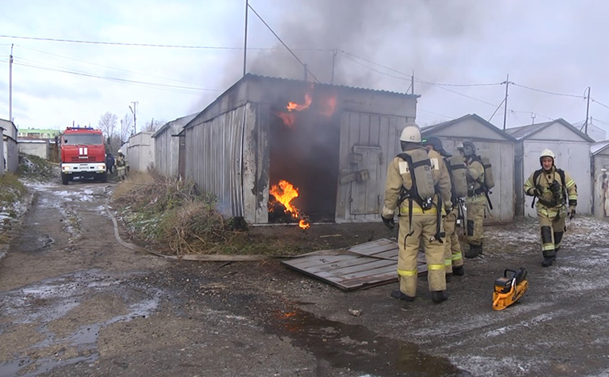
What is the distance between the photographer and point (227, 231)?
7242mm

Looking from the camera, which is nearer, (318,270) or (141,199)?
(318,270)

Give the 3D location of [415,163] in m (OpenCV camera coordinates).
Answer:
(1.27, -0.29, 4.55)

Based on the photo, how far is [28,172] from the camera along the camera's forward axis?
829 inches

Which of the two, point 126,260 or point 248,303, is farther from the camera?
point 126,260

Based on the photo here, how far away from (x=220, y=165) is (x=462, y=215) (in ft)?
16.9

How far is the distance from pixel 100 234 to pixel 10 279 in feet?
10.3

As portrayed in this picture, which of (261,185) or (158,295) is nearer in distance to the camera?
(158,295)

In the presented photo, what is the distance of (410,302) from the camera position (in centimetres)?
449

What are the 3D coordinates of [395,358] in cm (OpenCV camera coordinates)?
(72, 135, 314)

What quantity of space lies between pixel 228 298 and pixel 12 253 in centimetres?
453

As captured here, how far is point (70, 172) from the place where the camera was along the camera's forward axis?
18.7 m

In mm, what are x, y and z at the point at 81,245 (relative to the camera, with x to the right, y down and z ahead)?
(-4190, 1068, 7445)

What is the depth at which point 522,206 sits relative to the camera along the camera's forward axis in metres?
11.6

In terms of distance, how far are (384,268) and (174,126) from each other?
47.7 ft

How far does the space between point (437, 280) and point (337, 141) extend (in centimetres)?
437

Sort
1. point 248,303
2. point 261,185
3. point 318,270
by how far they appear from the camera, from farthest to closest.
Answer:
1. point 261,185
2. point 318,270
3. point 248,303

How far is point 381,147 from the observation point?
8.65 meters

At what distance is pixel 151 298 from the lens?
4660mm

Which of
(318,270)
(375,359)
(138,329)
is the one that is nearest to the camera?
(375,359)

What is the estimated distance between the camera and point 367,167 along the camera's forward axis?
8500 mm

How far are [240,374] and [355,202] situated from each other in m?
5.84

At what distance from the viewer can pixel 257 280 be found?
5.43 meters
